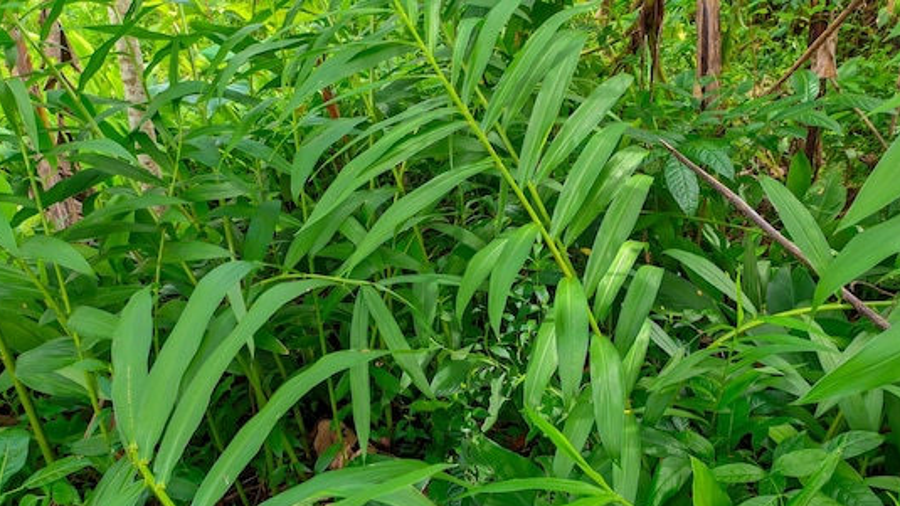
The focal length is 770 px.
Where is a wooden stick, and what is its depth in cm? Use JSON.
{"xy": [774, 232], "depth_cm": 133.3}
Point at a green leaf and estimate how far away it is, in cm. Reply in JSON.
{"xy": [216, 370], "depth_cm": 104.2}
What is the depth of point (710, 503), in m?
1.113
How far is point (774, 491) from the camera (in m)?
1.133
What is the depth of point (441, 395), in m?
1.614
